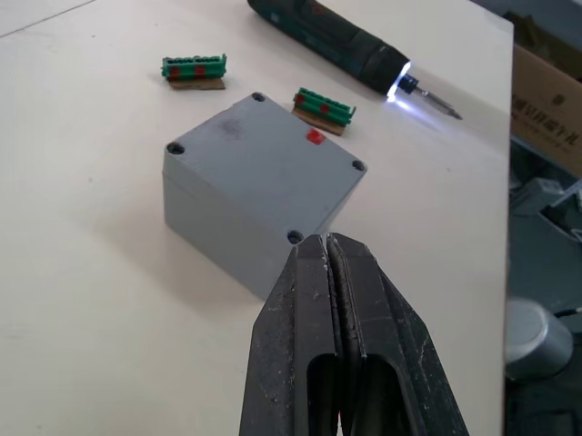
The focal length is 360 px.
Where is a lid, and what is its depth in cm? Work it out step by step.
Pixel: (265, 143)
Opposite edges: (198, 125), (333, 214)
Span in the image = √((333 − 198)² + (214 − 125)²) = 162 px
True span ≈ 7.7 cm
Depth = focal length × true span ÷ span in the image = 360 × 7.7 ÷ 162 = 17.1 cm
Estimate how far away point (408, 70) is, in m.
0.39
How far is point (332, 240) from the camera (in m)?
0.09
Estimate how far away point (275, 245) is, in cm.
15.3
